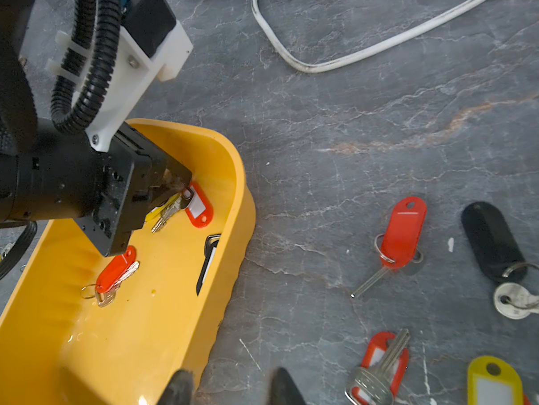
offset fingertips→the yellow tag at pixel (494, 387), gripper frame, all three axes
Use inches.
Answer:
right by 5.5 inches / down by 2.5 inches / forward by 1.6 inches
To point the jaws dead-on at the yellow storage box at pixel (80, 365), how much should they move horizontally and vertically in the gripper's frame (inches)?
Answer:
left by 5.3 inches / down by 5.9 inches
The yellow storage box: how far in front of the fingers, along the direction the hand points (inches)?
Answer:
about 4.5 inches
